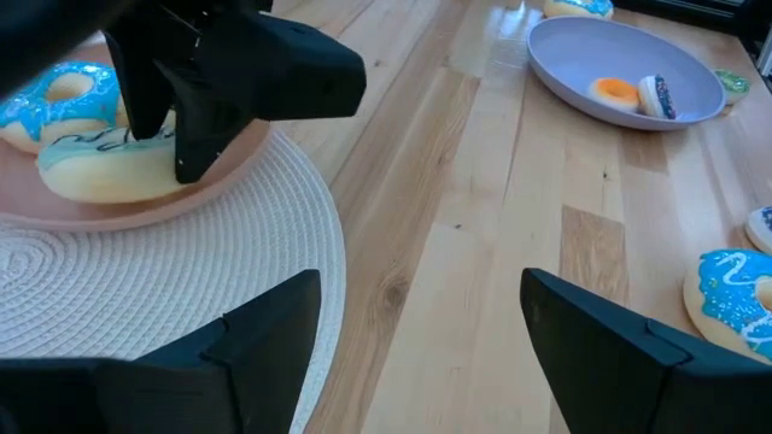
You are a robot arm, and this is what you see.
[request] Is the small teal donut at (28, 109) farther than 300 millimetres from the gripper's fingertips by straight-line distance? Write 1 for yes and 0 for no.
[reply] 0
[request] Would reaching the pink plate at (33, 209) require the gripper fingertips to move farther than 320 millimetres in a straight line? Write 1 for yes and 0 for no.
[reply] 0
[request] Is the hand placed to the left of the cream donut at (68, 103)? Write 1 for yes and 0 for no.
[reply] 0
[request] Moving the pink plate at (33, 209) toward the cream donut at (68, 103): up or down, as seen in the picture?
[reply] up
